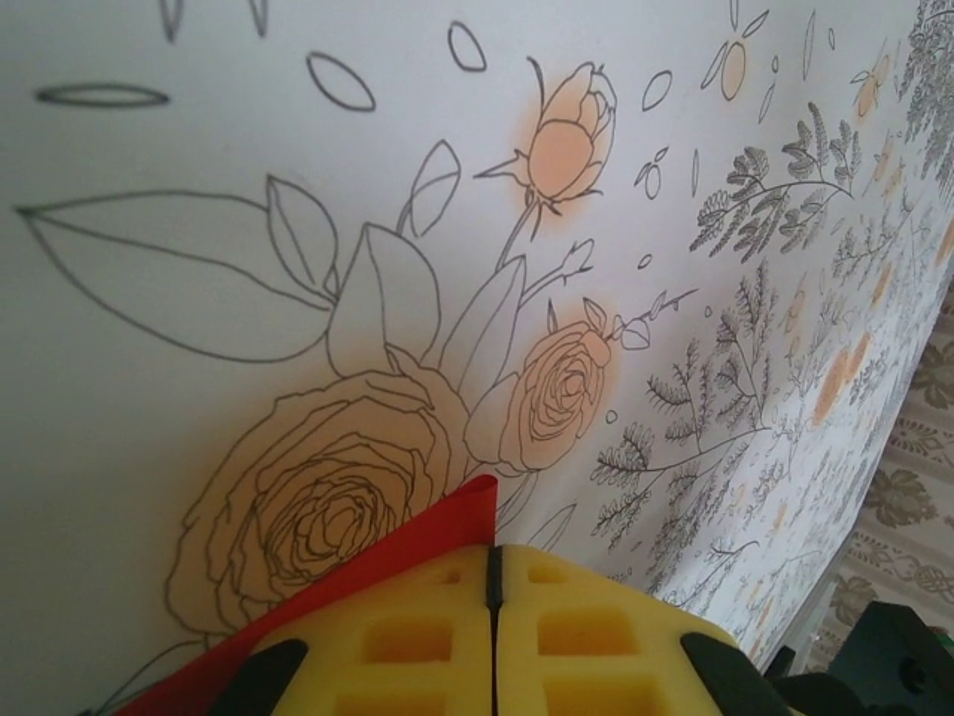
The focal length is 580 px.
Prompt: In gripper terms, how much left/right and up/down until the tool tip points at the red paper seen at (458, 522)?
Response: Left: 0.5 centimetres and up: 1.3 centimetres

